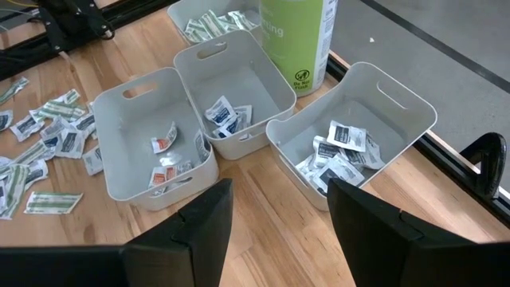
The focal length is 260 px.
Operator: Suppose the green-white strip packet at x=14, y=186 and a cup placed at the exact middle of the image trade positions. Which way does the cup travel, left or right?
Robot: left
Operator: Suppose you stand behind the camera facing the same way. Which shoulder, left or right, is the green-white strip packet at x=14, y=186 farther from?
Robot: right
